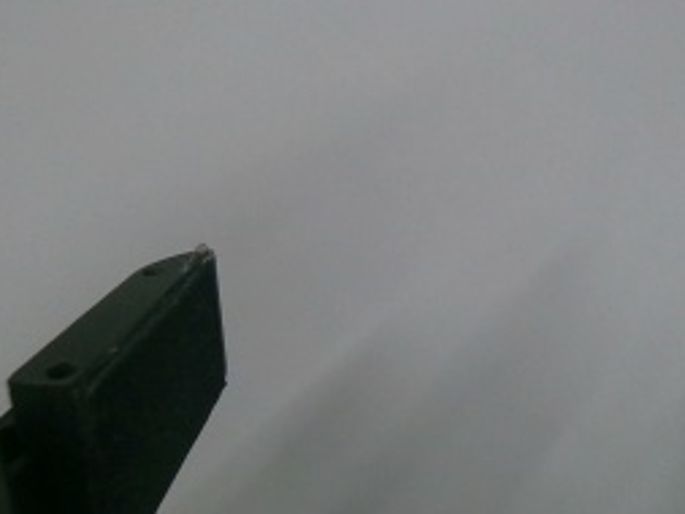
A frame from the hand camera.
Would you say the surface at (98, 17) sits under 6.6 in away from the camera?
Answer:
No
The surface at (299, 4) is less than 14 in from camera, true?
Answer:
Yes
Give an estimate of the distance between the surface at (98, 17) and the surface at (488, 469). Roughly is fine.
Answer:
8 in
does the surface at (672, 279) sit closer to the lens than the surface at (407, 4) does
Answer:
Yes
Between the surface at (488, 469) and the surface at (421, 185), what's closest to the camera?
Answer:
The surface at (488, 469)
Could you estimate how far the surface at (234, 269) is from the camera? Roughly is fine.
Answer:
6 in
